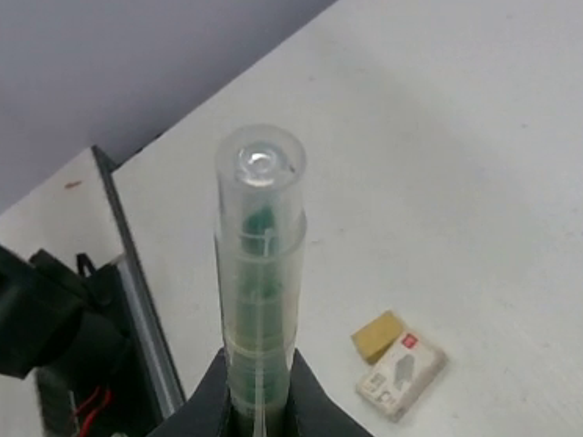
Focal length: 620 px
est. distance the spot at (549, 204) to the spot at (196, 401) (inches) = 14.5
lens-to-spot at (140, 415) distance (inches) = 17.9
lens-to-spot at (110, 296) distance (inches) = 21.5
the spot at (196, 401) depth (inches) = 4.2
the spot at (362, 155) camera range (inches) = 20.6
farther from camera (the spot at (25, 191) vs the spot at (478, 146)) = spot at (25, 191)
